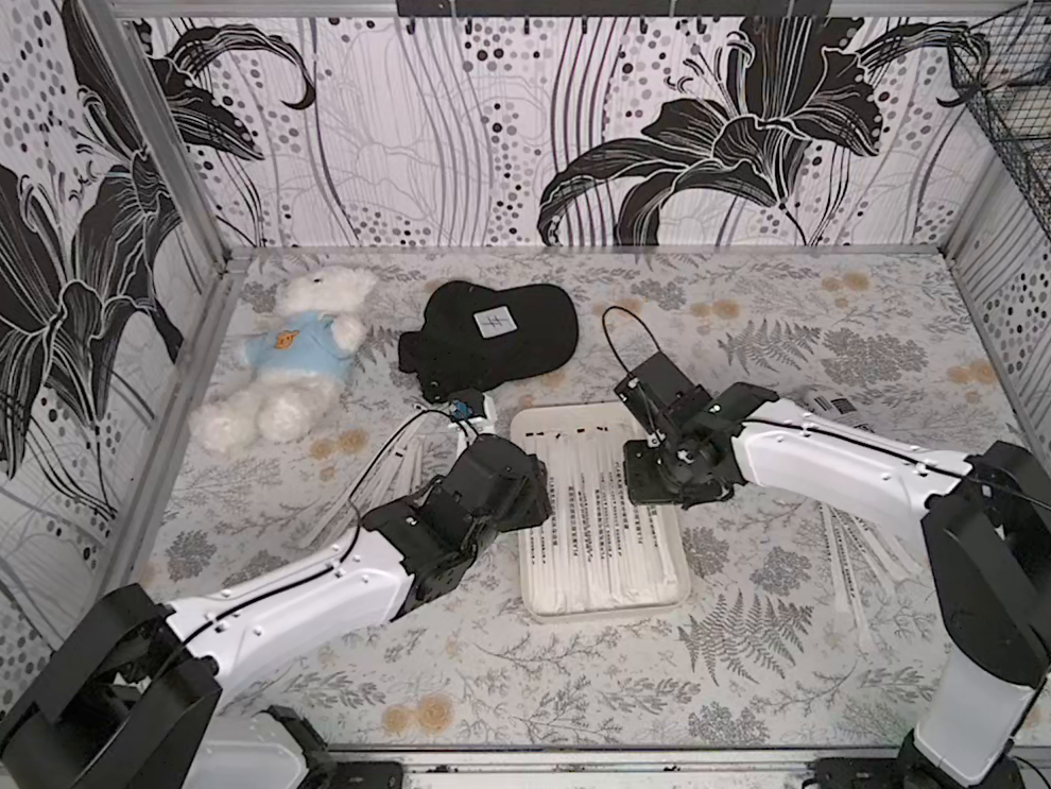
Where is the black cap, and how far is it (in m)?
(470, 337), 1.087 m
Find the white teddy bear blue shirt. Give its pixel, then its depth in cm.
(299, 360), 101.8 cm
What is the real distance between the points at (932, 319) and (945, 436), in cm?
21.1
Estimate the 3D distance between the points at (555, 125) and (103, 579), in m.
0.835
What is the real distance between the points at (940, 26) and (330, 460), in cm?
96.0
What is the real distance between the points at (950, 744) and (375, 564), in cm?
48.1
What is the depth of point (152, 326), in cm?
109.3
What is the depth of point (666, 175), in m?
1.185
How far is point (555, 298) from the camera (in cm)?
114.9
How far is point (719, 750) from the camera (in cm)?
78.8
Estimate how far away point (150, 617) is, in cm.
45.5
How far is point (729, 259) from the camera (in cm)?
123.8
